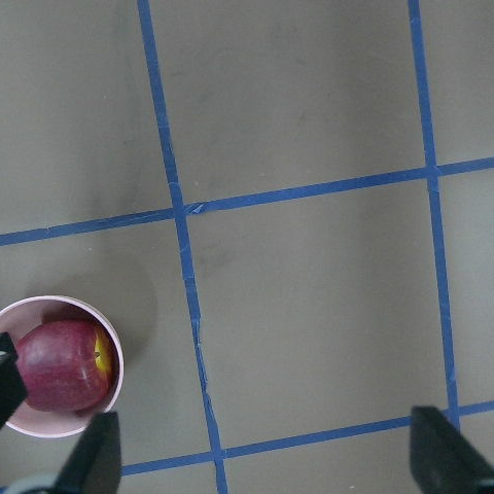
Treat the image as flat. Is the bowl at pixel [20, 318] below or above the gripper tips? Above.
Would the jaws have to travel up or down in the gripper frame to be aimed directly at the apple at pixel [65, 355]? Down.
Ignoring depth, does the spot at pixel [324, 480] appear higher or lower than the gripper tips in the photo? Lower.
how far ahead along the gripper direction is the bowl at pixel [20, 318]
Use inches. 9.6 inches.
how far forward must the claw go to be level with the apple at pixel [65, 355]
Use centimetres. 20.8 centimetres.
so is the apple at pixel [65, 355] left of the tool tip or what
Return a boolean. True
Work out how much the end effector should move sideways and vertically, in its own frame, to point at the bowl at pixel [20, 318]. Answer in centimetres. Left by 19.1 centimetres; down by 2.8 centimetres.
